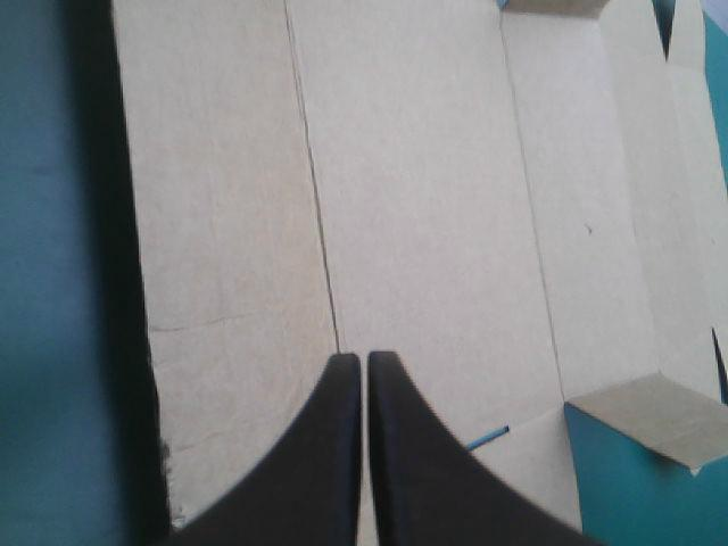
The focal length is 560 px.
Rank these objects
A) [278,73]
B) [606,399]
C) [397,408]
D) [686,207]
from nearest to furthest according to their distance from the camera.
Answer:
1. [397,408]
2. [278,73]
3. [606,399]
4. [686,207]

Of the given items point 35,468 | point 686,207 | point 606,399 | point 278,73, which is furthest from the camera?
point 686,207

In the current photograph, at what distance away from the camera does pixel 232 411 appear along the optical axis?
0.222m

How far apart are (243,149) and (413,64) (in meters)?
0.129

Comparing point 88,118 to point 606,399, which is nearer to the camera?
point 88,118

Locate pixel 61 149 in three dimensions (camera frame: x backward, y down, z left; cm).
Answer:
(-20.0, -3.4, 10.5)

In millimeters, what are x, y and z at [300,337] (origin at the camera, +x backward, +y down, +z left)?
(-248, 41, 26)

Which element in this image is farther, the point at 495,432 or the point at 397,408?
the point at 495,432

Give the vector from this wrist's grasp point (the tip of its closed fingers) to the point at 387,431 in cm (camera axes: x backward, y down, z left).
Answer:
(3.5, -0.3, -0.3)

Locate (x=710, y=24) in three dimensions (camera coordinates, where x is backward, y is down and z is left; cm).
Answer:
(-63.7, -24.8, -39.3)

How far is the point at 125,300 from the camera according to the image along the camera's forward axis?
0.206 metres

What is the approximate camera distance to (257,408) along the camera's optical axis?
230mm

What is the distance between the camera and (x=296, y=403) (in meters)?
0.242

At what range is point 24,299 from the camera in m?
0.186

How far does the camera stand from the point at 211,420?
0.216 metres

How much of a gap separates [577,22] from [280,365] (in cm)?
36.8

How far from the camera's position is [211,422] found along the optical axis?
0.709ft

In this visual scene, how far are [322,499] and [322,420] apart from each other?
0.070 feet

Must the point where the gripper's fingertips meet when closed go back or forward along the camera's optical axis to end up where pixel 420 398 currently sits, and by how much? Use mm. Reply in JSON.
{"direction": "back", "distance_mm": 25}

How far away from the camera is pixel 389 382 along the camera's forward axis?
0.328 ft

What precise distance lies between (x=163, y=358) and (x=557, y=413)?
26.7cm

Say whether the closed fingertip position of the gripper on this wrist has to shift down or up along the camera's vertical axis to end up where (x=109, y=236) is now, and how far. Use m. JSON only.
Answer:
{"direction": "up", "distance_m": 0.035}

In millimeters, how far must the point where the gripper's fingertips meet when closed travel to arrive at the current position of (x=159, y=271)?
120

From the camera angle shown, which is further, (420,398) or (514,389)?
(514,389)

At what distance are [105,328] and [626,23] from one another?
0.496 metres

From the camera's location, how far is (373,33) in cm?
30.5

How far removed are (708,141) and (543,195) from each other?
0.321m
